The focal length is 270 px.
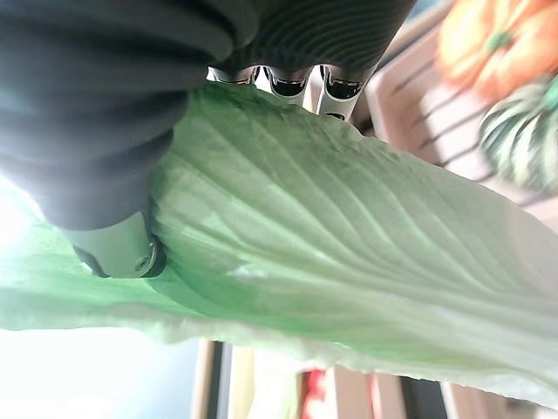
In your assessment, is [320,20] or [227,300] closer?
[320,20]

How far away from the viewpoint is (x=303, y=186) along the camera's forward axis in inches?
3.25

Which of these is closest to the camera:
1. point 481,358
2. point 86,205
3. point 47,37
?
point 47,37

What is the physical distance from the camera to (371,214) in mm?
87

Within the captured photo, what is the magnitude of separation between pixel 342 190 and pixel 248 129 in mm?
34

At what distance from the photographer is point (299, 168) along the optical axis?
83 millimetres

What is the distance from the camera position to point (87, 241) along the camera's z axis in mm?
68

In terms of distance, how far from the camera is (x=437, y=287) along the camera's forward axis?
0.094 metres

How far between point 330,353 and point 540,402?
0.309ft

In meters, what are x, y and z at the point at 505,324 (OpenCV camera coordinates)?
(0.085, 0.037, 0.098)

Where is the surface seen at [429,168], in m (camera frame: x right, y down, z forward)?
(0.058, -0.018, 0.098)

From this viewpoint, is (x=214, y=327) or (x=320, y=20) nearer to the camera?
(x=320, y=20)

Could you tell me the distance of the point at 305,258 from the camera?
8.6 cm

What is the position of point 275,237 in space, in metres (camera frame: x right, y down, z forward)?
(0.003, 0.005, 0.083)

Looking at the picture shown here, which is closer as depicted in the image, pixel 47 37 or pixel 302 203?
pixel 47 37

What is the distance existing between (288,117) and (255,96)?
1.3cm

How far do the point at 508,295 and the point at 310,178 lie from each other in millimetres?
87

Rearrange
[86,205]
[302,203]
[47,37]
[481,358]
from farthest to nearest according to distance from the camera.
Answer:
[481,358] → [302,203] → [86,205] → [47,37]

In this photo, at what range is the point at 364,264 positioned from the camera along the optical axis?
0.088 metres

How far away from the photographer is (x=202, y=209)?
0.080 meters

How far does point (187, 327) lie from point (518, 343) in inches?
4.64

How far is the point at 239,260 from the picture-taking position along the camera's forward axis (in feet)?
0.281

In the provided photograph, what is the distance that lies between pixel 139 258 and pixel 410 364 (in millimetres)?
102
